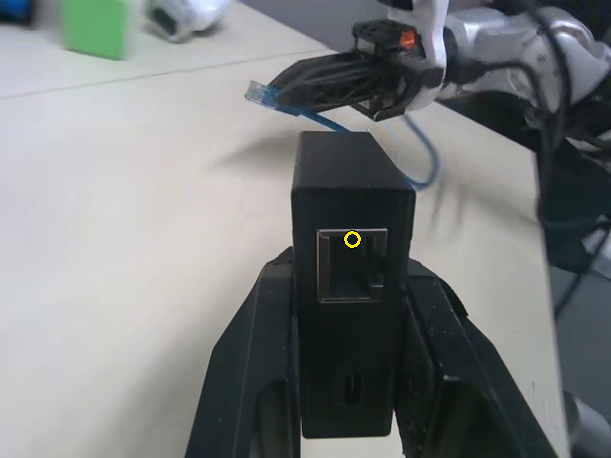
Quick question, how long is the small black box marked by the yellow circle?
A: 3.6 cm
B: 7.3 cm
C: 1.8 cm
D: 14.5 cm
B
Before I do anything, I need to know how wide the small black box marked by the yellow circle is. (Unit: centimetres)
1.9 cm
